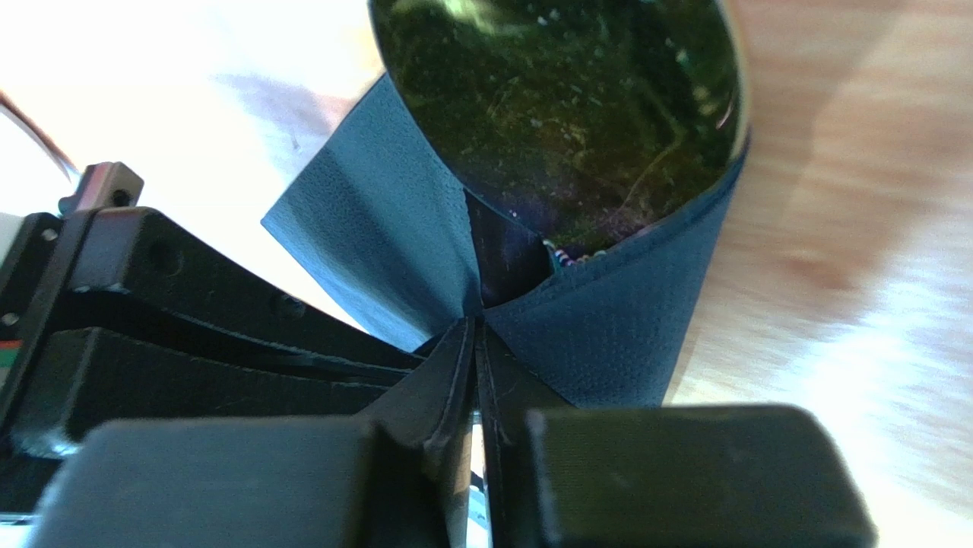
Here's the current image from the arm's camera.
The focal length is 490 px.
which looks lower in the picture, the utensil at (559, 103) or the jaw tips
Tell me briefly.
In the picture, the jaw tips appear lower than the utensil at (559, 103).
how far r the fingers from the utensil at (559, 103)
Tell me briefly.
8.6 centimeters from the fingertips.
